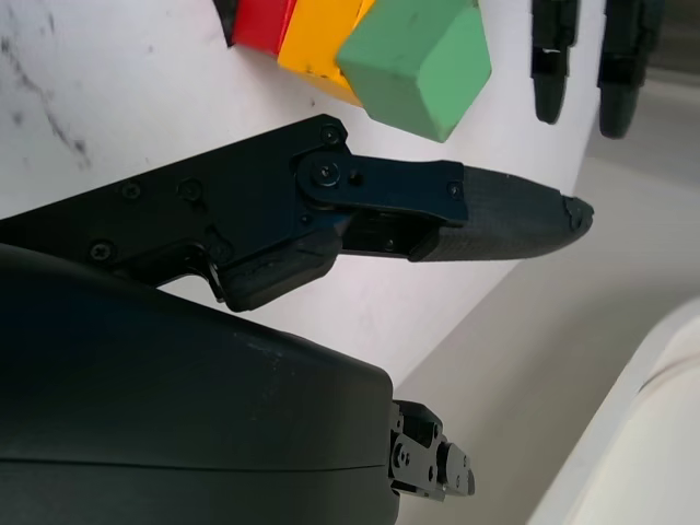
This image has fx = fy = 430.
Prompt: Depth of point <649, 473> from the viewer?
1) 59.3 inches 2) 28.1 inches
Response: 2

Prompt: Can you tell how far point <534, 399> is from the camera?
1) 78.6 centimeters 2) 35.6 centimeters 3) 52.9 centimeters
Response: 1

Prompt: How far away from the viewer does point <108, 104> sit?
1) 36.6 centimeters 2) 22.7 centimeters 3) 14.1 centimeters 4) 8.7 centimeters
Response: 2

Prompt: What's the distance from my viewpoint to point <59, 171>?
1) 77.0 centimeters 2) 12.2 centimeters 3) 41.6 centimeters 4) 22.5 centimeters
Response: 4

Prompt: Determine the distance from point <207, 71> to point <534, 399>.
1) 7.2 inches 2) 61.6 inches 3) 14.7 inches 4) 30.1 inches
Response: 4

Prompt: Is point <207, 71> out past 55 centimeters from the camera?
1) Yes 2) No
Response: 2

